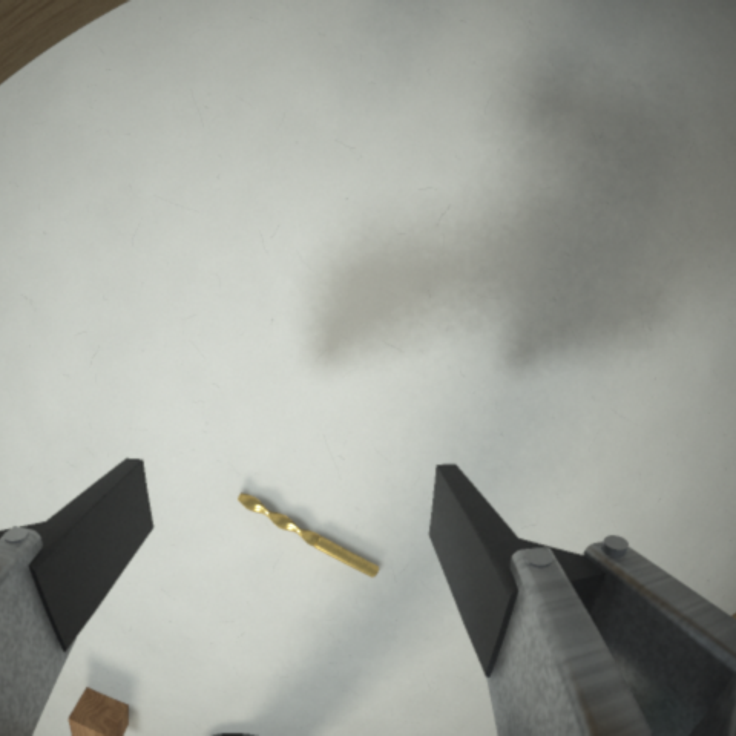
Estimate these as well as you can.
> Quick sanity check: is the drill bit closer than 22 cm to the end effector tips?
Yes.
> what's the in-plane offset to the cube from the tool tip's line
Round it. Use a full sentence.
To face the cube head-on, the hand should translate 17 cm left and 25 cm down.
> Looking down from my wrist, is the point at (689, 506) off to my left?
No.
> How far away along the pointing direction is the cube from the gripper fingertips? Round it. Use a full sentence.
The forward distance from the fingertips along the gripper's axis to the cube is 7 cm.
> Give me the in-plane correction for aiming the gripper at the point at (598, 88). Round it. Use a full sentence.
Pointing the fingers straight at the point at (598, 88) calls for a shift of 16 cm right and 17 cm up.
